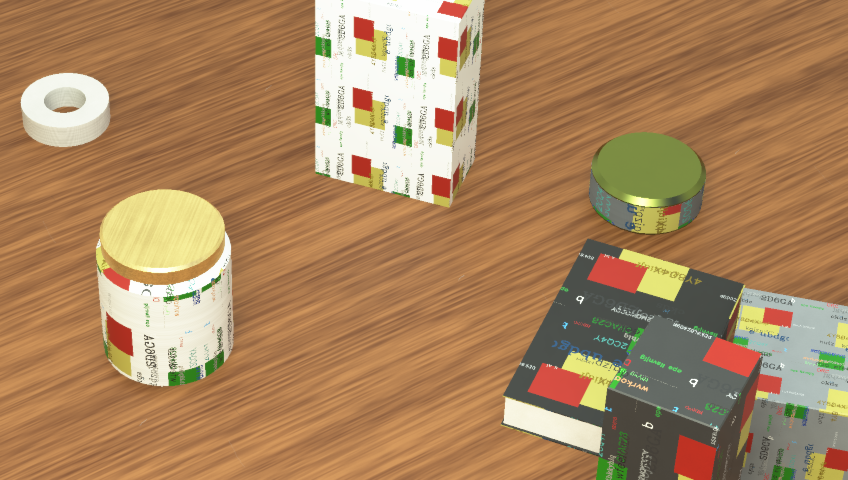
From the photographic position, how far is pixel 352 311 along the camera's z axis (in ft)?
5.280

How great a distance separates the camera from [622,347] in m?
1.550

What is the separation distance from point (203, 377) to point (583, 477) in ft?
0.875

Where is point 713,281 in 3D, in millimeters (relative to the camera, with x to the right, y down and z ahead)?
(204, 29, 1602)

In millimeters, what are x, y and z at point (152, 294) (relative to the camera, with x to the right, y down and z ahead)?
(-177, 36, 1485)

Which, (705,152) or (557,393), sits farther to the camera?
(705,152)

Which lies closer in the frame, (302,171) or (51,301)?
(51,301)

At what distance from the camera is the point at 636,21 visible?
1877 mm

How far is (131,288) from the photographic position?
148.7 centimetres

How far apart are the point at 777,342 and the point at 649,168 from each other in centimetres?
23.8

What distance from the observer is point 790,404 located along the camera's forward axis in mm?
1446

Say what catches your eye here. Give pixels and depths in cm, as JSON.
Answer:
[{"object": "jar", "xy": [165, 288], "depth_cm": 148.5}, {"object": "book", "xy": [604, 337], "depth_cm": 155.7}]

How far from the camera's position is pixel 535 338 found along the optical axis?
5.098 ft

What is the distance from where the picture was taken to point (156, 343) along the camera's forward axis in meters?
1.514

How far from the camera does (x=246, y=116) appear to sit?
1768 millimetres

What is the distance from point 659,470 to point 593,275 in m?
0.341

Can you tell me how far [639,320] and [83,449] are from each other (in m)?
0.388

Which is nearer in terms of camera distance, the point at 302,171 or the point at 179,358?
the point at 179,358
